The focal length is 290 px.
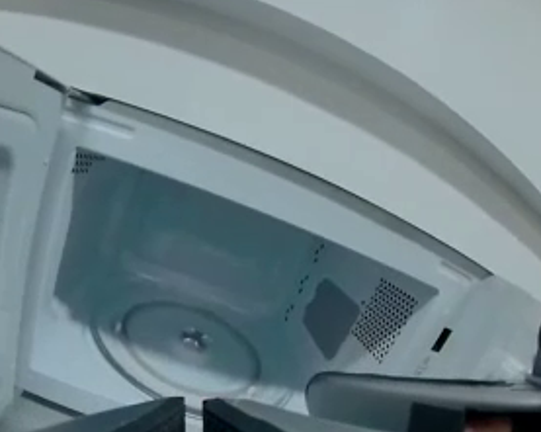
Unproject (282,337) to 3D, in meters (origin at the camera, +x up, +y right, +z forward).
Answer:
(-0.182, 0.023, 0.427)

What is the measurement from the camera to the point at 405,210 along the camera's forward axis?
0.20m

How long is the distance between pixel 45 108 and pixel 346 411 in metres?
0.20

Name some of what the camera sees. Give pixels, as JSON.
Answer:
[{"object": "glass turntable", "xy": [190, 337]}]

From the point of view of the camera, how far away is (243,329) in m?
0.41

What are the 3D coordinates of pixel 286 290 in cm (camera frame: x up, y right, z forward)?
(-12.0, 2.8, 47.8)

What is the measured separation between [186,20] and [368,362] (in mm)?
303

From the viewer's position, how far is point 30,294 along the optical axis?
0.15 m

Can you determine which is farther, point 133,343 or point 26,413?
point 133,343

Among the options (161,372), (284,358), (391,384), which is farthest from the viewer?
(284,358)

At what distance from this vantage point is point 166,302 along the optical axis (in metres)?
0.38

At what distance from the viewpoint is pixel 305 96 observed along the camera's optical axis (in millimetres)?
175

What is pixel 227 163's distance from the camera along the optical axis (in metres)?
0.17

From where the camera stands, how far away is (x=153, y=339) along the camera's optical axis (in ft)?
0.94

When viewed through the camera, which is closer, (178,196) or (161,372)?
(161,372)

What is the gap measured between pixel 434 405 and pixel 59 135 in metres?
0.22

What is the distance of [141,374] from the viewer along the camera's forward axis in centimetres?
22.0

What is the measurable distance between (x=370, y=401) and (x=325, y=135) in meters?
0.14
